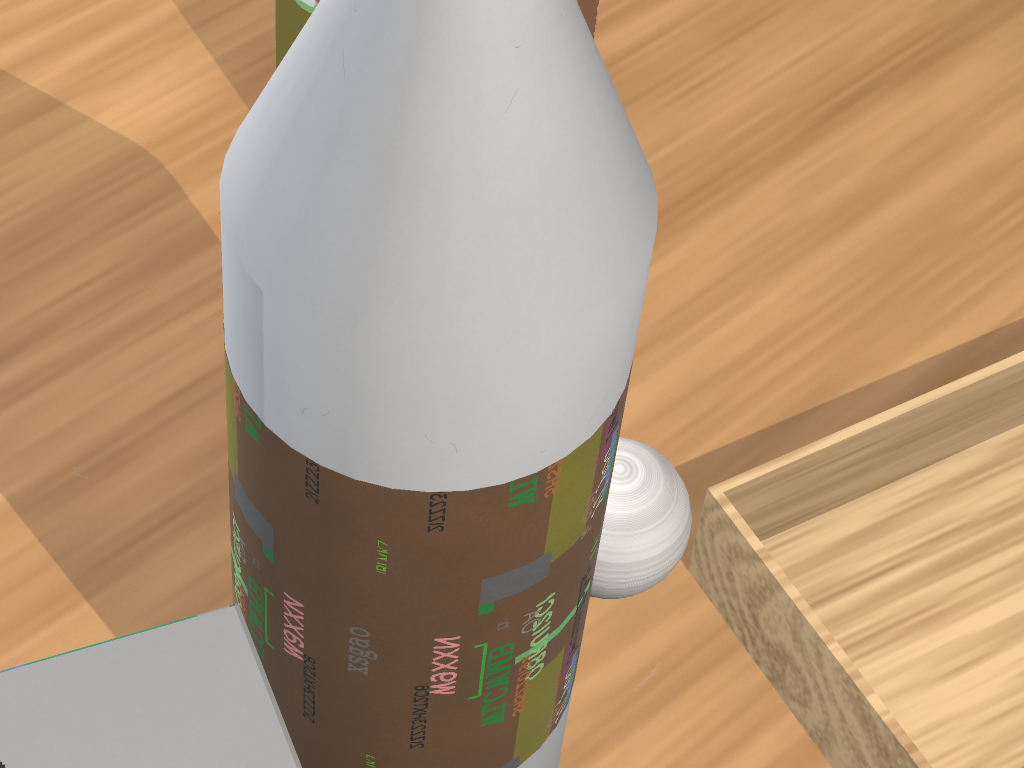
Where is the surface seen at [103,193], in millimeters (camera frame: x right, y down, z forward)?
(-115, -54, 641)

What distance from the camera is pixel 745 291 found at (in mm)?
636

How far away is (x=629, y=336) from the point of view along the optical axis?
399mm

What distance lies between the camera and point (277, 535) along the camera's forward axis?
42.6 centimetres

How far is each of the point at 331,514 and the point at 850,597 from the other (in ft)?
0.660

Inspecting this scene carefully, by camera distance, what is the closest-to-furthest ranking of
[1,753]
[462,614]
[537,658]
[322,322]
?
1. [1,753]
2. [322,322]
3. [462,614]
4. [537,658]

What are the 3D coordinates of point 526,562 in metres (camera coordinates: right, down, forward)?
(0.003, 0.033, 0.423)

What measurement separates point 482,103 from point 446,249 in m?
0.025

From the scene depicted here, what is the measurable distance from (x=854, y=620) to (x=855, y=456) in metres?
0.041

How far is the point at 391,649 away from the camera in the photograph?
1.432 ft

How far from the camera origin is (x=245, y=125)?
1.271 ft

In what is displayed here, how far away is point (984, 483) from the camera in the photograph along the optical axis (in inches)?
23.44

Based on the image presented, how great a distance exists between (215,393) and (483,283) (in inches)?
9.71

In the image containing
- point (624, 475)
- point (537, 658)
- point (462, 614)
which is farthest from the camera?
point (624, 475)

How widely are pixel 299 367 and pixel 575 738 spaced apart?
0.188 m

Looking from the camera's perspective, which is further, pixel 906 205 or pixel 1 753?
pixel 906 205

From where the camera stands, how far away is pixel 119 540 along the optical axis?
567mm

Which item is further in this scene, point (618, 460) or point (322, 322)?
point (618, 460)

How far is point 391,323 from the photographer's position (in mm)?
367

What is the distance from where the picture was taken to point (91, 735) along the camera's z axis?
0.300 meters

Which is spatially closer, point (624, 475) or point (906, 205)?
point (624, 475)

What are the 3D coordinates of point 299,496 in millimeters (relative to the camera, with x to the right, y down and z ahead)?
(-38, 20, 410)

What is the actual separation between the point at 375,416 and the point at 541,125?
6.0 cm
